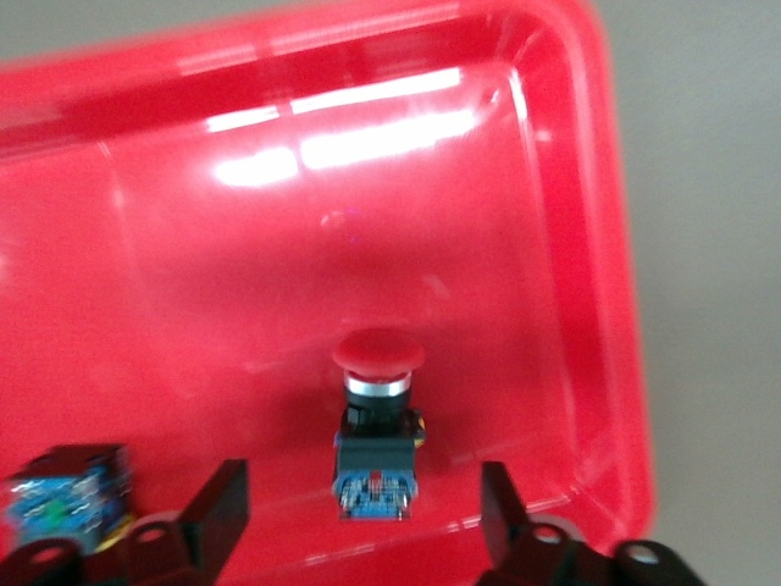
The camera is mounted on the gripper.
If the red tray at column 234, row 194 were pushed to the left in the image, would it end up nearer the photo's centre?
no
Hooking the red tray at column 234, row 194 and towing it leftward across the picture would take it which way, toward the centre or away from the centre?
away from the centre
